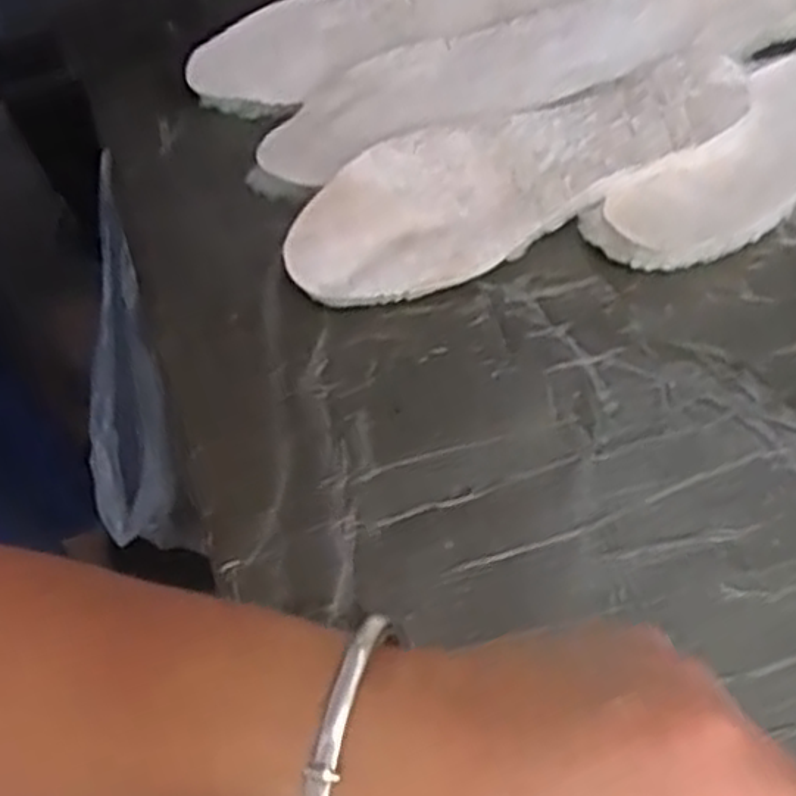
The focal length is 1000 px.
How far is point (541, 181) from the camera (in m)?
0.57
